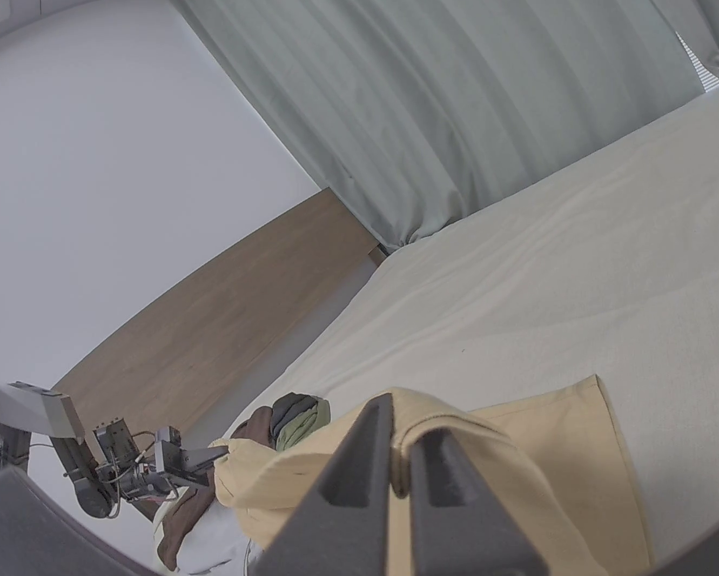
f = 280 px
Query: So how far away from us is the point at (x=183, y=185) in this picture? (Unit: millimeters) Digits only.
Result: 1076
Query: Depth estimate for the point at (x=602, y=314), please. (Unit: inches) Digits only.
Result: 9.8
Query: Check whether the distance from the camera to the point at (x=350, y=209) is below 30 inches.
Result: no
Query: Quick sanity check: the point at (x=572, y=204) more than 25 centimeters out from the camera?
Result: yes
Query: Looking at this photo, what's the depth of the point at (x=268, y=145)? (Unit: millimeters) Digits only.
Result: 1336
